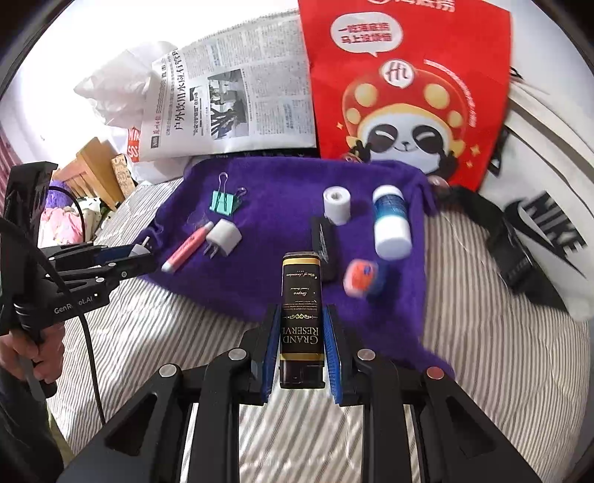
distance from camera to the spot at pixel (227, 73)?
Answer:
Depth: 227 millimeters.
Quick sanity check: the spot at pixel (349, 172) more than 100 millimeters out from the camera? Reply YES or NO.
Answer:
YES.
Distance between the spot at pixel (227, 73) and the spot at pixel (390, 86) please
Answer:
Somewhere around 211 millimeters.
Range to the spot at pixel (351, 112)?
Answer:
That's 227 millimeters.
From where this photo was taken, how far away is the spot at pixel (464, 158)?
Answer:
About 205 millimeters from the camera.
